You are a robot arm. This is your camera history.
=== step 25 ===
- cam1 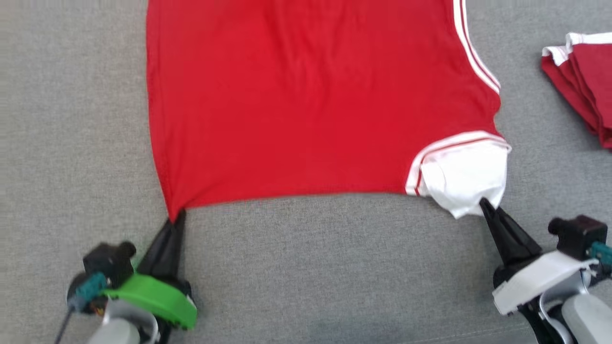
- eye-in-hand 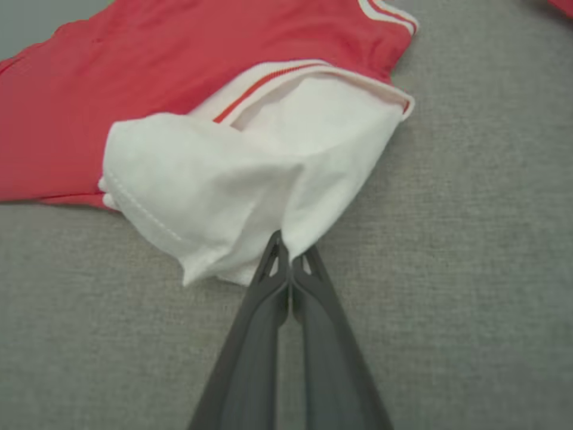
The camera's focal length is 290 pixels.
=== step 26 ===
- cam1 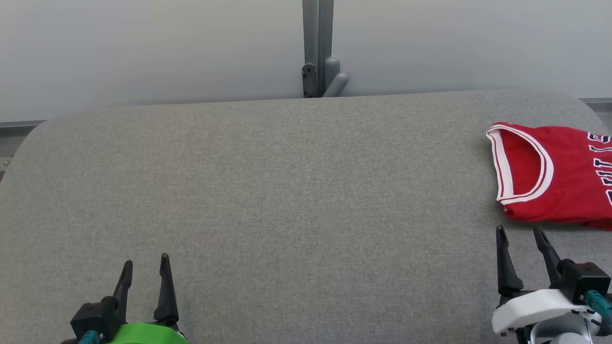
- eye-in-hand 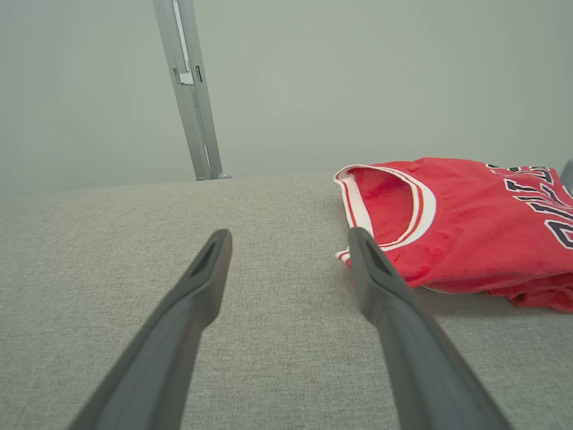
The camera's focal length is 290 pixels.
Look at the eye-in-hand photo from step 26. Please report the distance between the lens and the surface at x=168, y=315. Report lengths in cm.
~7.2 centimeters
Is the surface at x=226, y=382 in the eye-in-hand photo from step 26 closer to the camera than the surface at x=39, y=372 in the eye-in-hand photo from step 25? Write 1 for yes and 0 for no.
0
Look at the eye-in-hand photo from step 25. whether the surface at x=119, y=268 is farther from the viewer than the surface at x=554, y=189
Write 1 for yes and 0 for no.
1
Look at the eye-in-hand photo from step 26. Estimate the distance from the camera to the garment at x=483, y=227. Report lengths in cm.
~21.1 centimeters
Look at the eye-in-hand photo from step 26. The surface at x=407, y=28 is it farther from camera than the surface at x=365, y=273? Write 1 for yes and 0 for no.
1
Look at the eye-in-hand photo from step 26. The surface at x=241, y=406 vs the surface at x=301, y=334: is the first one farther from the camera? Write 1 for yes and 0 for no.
0
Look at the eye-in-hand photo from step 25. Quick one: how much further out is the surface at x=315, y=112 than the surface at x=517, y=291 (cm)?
~2.6 centimeters
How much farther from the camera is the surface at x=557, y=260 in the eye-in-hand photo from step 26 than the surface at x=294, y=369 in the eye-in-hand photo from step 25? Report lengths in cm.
9.3 centimeters
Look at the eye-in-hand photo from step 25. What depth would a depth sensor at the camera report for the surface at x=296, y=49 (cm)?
~17.1 centimeters
